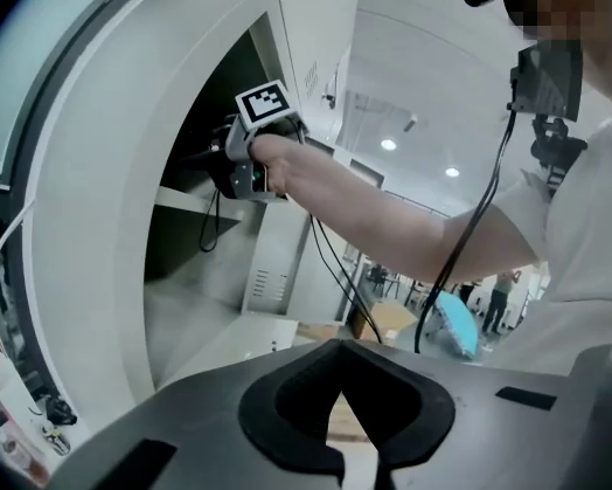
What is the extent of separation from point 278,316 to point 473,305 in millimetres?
5684

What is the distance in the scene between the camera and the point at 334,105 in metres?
0.418

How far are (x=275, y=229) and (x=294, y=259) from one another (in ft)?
0.255

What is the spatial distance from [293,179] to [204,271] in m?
0.320

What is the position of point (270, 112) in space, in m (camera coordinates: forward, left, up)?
(0.195, 0.049, 0.164)

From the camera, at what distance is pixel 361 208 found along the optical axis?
20.2cm

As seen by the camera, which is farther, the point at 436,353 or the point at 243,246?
the point at 436,353

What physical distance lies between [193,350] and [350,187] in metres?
0.317

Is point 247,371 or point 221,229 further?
point 221,229

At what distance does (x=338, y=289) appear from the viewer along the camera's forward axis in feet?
1.415

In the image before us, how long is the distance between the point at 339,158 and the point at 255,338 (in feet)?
1.796

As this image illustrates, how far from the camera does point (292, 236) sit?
1.276 feet

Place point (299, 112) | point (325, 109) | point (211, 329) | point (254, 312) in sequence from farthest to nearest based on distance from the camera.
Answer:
point (325, 109) → point (254, 312) → point (211, 329) → point (299, 112)

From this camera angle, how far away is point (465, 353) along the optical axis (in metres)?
1.230

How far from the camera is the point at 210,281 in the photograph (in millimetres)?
400

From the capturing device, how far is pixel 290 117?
0.676 feet

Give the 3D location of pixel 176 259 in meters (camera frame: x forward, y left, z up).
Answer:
(0.407, 0.327, -0.032)

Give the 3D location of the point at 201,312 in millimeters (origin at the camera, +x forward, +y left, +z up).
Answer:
(328, 216, -134)

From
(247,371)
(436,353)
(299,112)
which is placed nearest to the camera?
(247,371)

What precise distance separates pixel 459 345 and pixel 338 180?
7.322ft

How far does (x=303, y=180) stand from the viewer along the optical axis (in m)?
0.223

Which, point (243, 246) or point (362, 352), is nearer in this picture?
point (362, 352)

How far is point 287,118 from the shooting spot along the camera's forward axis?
0.211m
